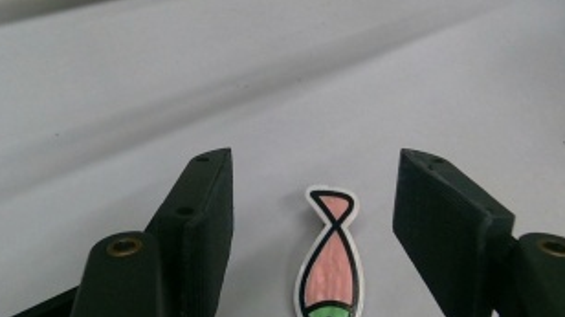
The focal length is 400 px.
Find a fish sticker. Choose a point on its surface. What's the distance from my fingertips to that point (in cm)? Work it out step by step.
Where the fingertips would meet: at (323, 184), depth ≈ 11.2 cm
Fish sticker: at (329, 283), depth ≈ 14.2 cm
Ahead = object depth − fingertip depth = 14.2 − 11.2 = 3.0 cm
Right of the fingertips ≈ 0.5 cm
Down from the fingertips ≈ 3.6 cm
Distance = √(ahead² + right² + down²) = √(3.0² + 0.5² + 3.6²) = 4.7 cm
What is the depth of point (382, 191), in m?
0.168
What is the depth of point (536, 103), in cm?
21.9
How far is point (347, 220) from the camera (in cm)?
15.5
